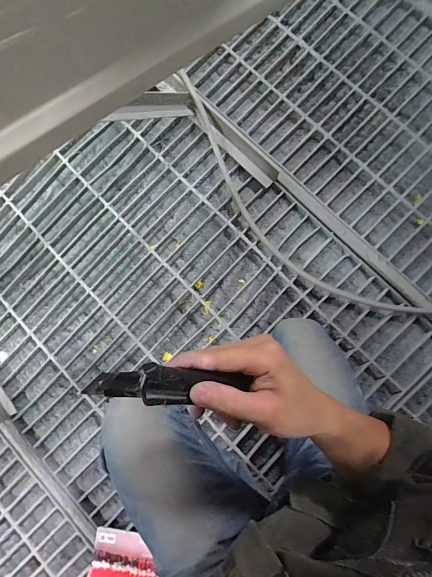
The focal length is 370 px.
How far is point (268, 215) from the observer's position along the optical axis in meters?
0.943

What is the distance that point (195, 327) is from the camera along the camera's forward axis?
985 millimetres

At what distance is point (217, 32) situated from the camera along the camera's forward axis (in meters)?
0.278

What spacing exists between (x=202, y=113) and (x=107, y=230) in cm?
38.5

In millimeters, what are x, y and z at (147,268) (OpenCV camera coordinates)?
(-186, -56, 1002)

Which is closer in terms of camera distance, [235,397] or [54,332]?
[235,397]

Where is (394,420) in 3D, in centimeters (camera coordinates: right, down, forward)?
(19.4, 14.4, 39.9)

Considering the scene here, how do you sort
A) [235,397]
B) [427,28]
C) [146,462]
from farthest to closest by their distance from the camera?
1. [427,28]
2. [146,462]
3. [235,397]

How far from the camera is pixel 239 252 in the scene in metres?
0.943

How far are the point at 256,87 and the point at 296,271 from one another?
49.6 centimetres

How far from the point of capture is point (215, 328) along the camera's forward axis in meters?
0.972

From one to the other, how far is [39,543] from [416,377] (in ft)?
3.271

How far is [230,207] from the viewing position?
0.943 metres

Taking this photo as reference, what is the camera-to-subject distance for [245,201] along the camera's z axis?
37.15 inches

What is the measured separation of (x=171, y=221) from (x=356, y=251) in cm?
48.6

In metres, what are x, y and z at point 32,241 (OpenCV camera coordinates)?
(-0.511, -0.132, 1.020)

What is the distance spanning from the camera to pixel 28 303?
97.4cm

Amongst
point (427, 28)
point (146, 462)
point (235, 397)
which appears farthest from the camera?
point (427, 28)

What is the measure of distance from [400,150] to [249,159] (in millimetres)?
377

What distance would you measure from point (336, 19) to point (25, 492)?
1445mm

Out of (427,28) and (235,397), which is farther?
(427,28)

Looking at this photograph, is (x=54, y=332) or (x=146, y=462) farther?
(x=54, y=332)

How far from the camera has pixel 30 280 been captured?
1.002 meters
